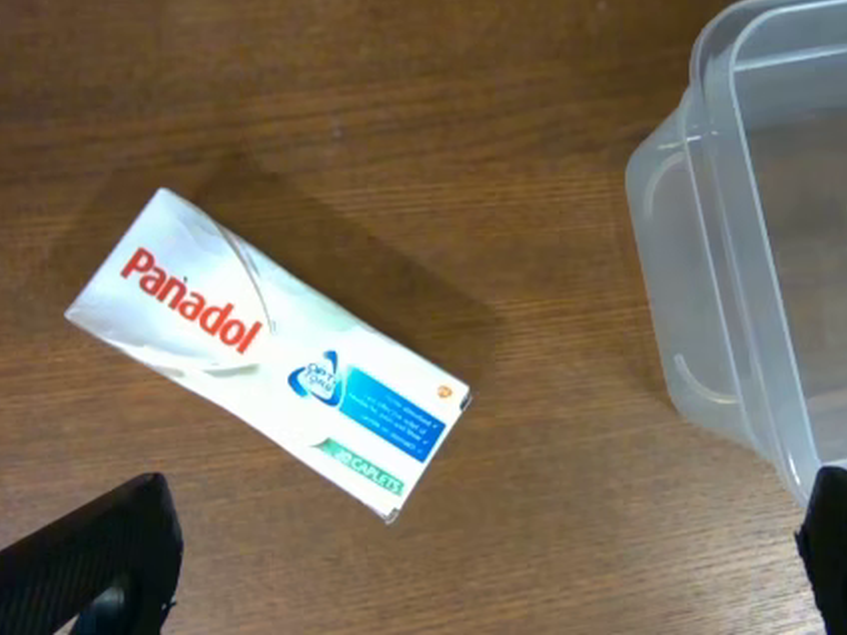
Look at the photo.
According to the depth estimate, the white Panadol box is 0.20 meters from the camera.
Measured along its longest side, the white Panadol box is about 0.12 meters.
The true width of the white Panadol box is 0.04 meters.
